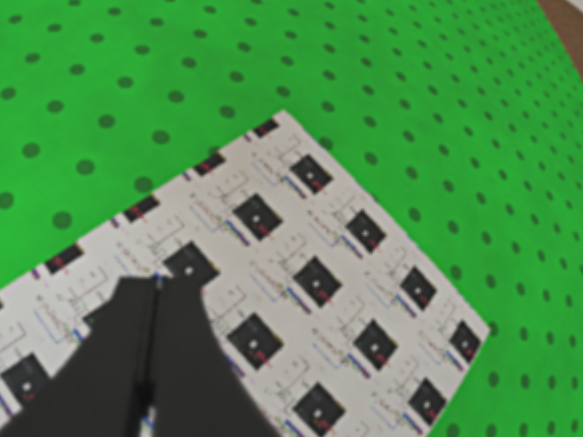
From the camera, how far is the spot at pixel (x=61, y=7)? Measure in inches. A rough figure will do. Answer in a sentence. The estimated depth of the spot at pixel (x=61, y=7) from the camera is 10 in.
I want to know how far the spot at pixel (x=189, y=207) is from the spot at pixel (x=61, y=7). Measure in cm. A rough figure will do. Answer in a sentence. The spot at pixel (x=189, y=207) and the spot at pixel (x=61, y=7) sit about 20 cm from each other.
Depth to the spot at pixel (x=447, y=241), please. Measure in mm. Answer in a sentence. From where the picture was taken, the spot at pixel (x=447, y=241) is about 286 mm away.
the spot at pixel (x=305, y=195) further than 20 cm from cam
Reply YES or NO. YES
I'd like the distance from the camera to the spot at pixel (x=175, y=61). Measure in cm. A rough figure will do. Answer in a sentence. The range from the camera to the spot at pixel (x=175, y=61) is 27 cm.
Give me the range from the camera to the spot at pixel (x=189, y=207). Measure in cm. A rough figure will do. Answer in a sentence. The z-distance from the camera to the spot at pixel (x=189, y=207) is 23 cm.
